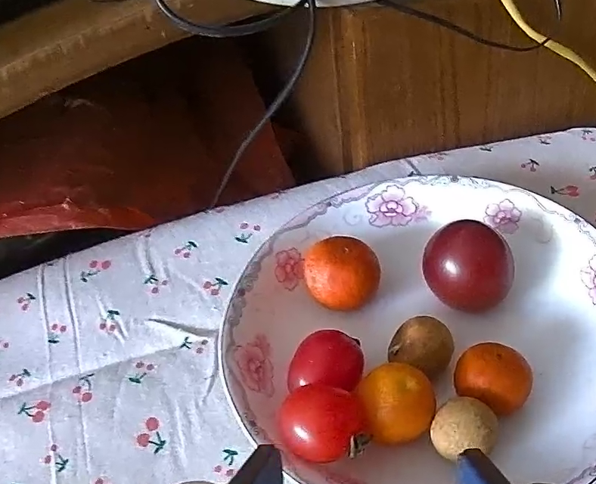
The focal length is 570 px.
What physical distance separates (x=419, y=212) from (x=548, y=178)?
0.10 m

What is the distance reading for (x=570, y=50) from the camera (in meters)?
0.29

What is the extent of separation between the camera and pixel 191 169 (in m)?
0.39

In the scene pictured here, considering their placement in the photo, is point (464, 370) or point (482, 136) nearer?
point (464, 370)

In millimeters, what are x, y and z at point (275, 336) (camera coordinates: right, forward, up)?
(-10, 247, -42)

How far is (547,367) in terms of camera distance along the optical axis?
223 millimetres

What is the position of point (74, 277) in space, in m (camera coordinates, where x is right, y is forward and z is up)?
(-0.128, 0.304, -0.017)

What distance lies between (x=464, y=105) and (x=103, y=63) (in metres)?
0.21

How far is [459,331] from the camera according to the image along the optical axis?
0.25 meters

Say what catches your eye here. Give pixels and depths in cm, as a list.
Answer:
- cherry-print cloth [8,378]: 26.8 cm

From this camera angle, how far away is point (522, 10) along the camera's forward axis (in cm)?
29.5

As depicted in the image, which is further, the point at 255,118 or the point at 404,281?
the point at 255,118

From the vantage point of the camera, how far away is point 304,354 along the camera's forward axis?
0.22 meters

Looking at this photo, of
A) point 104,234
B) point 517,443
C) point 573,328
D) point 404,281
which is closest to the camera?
point 517,443

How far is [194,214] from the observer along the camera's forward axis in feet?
1.18

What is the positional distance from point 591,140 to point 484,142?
0.243 feet

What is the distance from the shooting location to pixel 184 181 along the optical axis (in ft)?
1.23

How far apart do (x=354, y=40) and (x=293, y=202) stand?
9.7 cm
